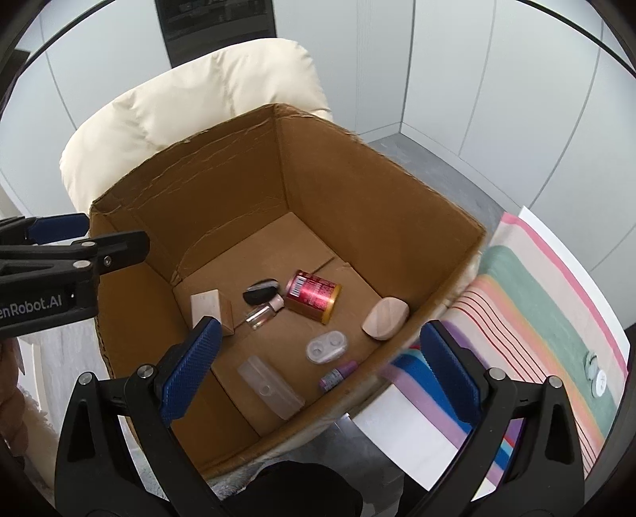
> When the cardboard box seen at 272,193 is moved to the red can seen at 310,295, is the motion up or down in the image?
Down.
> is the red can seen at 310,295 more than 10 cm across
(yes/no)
No.
